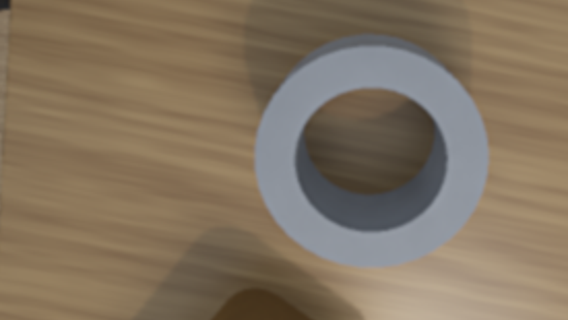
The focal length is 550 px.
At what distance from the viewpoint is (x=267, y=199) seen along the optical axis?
28.5cm

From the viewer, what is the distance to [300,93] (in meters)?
0.264

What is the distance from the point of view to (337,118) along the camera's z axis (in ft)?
1.033

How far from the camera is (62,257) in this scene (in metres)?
0.369

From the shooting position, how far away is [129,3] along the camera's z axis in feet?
1.012

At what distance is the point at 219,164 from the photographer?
334 mm
